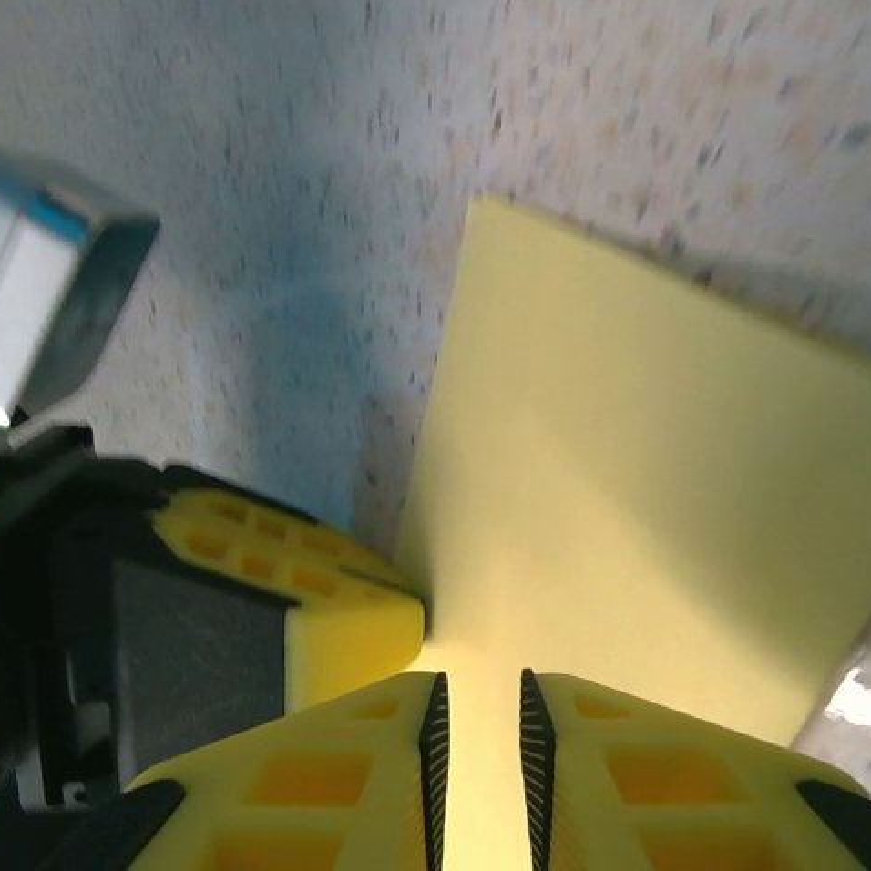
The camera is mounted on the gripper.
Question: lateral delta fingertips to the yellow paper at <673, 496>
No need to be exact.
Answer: Roughly 3 cm to the right.

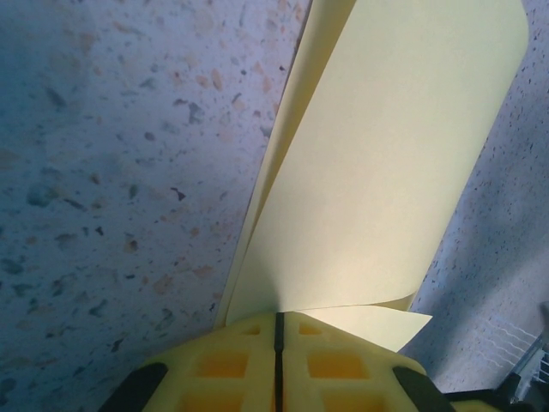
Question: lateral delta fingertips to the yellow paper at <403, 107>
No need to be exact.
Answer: Roughly 4 cm to the right.

